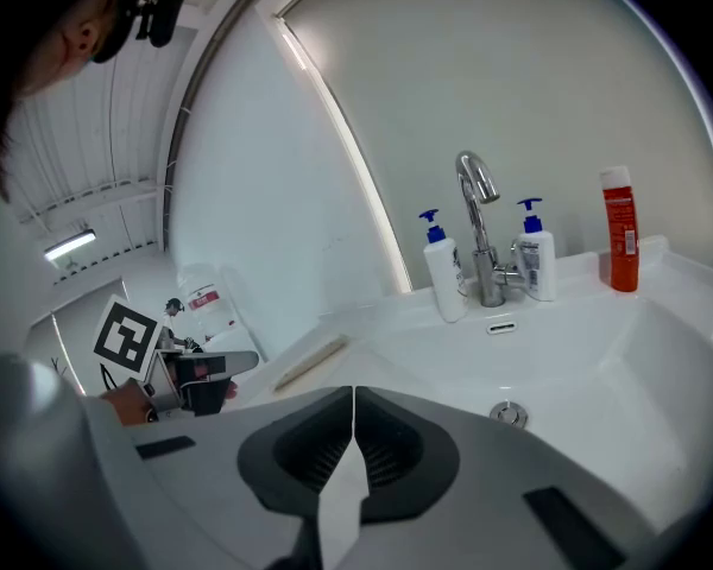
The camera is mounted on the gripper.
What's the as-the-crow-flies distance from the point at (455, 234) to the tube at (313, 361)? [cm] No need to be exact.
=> 50 centimeters
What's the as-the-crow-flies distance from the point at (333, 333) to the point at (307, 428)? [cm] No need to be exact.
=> 43 centimeters
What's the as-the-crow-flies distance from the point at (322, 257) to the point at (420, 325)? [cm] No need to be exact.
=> 35 centimeters
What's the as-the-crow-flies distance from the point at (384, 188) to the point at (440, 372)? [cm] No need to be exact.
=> 53 centimeters
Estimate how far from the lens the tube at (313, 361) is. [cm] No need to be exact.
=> 38 centimeters
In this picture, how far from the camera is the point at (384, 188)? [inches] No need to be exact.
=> 21 inches
